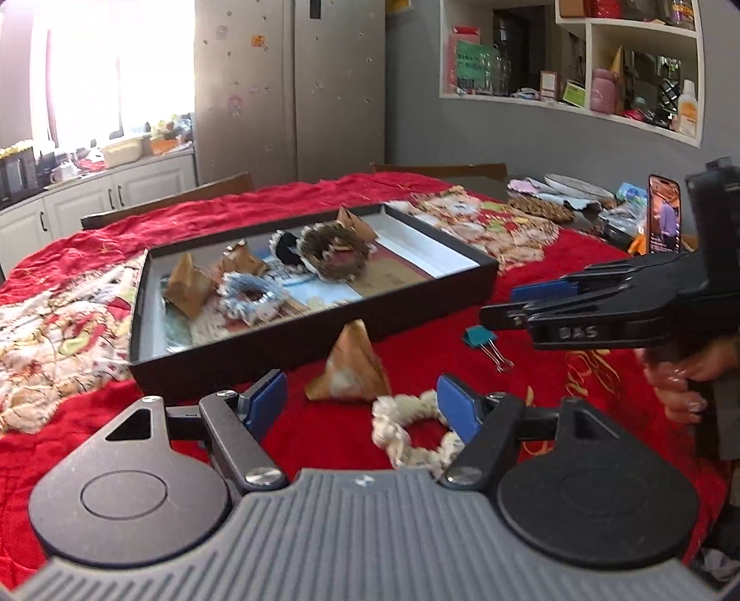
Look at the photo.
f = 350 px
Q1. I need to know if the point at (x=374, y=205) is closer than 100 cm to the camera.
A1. Yes

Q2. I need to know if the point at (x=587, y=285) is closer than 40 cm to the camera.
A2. Yes

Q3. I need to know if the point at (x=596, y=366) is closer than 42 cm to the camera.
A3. Yes

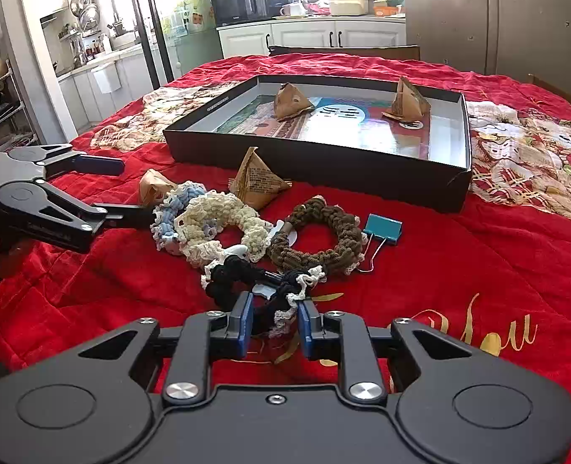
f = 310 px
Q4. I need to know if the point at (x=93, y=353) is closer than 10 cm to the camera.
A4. Yes

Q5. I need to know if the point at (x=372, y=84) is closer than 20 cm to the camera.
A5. No

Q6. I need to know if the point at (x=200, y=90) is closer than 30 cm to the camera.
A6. No

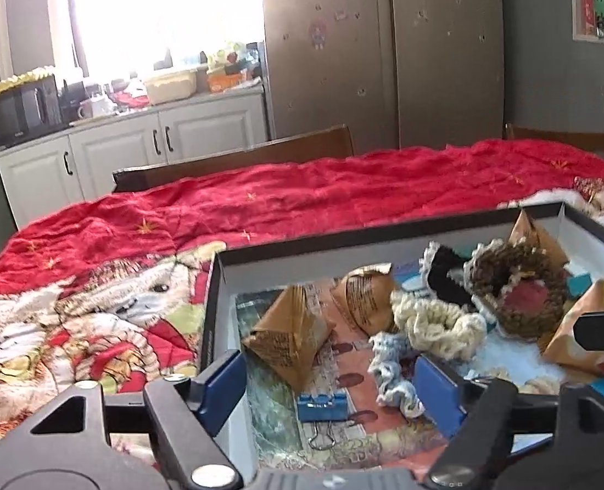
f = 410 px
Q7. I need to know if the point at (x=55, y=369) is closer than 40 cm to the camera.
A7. Yes

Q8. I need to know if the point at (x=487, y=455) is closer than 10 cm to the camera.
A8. Yes

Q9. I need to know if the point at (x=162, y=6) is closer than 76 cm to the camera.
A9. No

